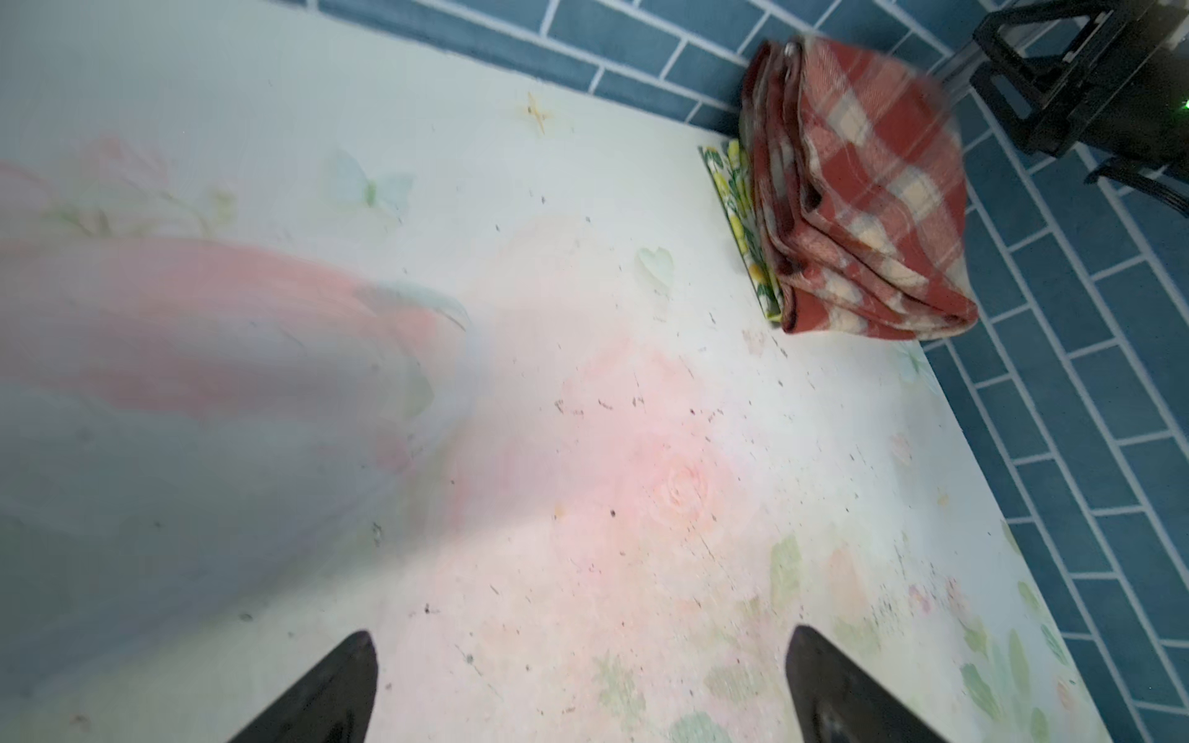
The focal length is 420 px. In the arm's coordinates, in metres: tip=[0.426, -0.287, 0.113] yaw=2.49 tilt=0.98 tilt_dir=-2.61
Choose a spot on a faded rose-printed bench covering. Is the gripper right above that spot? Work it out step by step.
Faded rose-printed bench covering: pixel (579, 322)
Where the gripper would land: (458, 621)
Offset right in the picture ≈ 0.055 m
Offset up in the picture ≈ 0.150 m
Picture right, in the arm's axes = (cos(yaw), sin(yaw)) = (cos(2.49), sin(2.49)) = (-0.795, 0.606)
Picture up, in the arm's axes = (-sin(yaw), cos(yaw)) = (-0.606, -0.795)
Move = offset right × picture right + offset up × picture up = 0.055 × (-0.795, 0.606) + 0.150 × (-0.606, -0.795) = (-0.135, -0.086) m
New position = tip + move = (0.426, -0.287) + (-0.135, -0.086) = (0.291, -0.373) m
Distance to move = √((-0.135)² + (-0.086)²) = 0.160 m
Lined up (within 0.02 m)? 0.160 ≥ 0.02, so no
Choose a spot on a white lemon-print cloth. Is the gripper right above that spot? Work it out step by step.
White lemon-print cloth: pixel (740, 206)
Where the gripper would land: (458, 621)
Offset right in the picture ≈ 0.224 m
Offset up in the picture ≈ 0.320 m
Picture right, in the arm's axes = (cos(yaw), sin(yaw)) = (cos(2.49), sin(2.49)) = (-0.795, 0.606)
Picture up, in the arm's axes = (-sin(yaw), cos(yaw)) = (-0.606, -0.795)
Move = offset right × picture right + offset up × picture up = 0.224 × (-0.795, 0.606) + 0.320 × (-0.606, -0.795) = (-0.372, -0.119) m
New position = tip + move = (0.426, -0.287) + (-0.372, -0.119) = (0.054, -0.406) m
Distance to move = √((-0.372)² + (-0.119)²) = 0.391 m
Lined up (within 0.02 m)? 0.391 ≥ 0.02, so no
